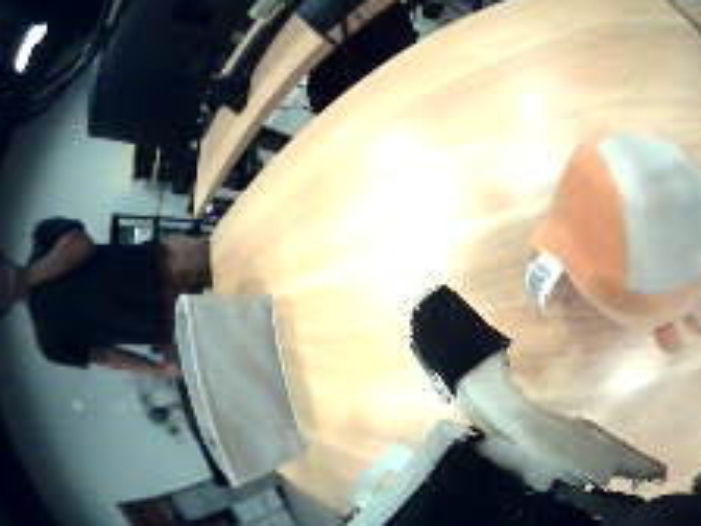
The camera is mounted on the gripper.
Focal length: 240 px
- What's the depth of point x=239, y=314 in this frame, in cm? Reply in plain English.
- Point x=239, y=314 appears at a camera distance of 39.6 centimetres.
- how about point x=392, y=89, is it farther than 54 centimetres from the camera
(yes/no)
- no
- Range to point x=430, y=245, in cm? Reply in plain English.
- The camera sees point x=430, y=245 at a depth of 22.5 centimetres.
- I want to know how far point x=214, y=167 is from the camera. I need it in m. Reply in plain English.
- The camera is separated from point x=214, y=167 by 0.600 metres.
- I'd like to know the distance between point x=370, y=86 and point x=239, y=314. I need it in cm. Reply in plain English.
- The 3D distance between point x=370, y=86 and point x=239, y=314 comes to 41.7 centimetres.
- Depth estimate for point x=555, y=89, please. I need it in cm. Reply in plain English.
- In this image, the depth of point x=555, y=89 is roughly 12.8 centimetres.
